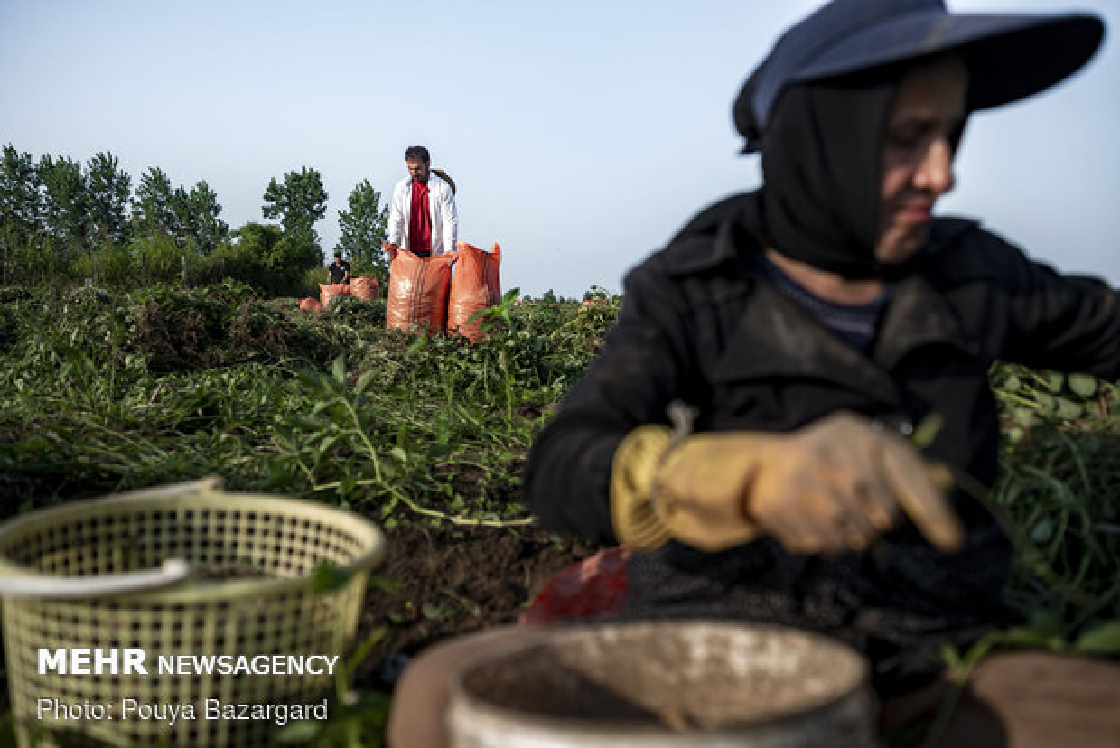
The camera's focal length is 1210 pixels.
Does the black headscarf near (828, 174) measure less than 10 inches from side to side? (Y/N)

Y

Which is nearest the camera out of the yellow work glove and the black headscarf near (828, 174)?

The yellow work glove

